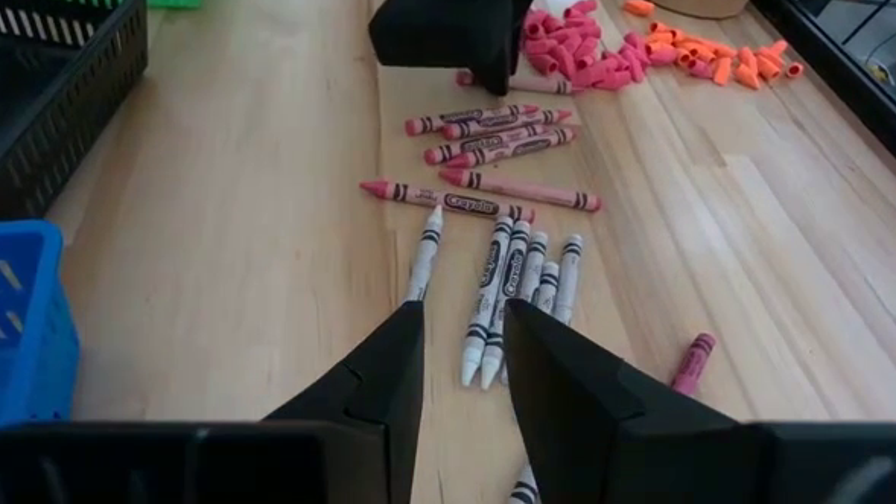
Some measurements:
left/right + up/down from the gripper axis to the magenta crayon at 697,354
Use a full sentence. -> The alignment correction needed for the magenta crayon at 697,354 in the gripper's own frame is 115 mm to the right and 75 mm down.
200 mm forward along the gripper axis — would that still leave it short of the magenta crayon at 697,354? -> Nope
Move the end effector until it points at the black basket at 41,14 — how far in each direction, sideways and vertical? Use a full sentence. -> For a straight-on approach to the black basket at 41,14, shift the end effector 216 mm to the left and 73 mm up.
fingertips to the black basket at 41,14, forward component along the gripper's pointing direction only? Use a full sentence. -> Projected onto the approach axis, the distance from the fingertips to the black basket at 41,14 comes to 192 mm.
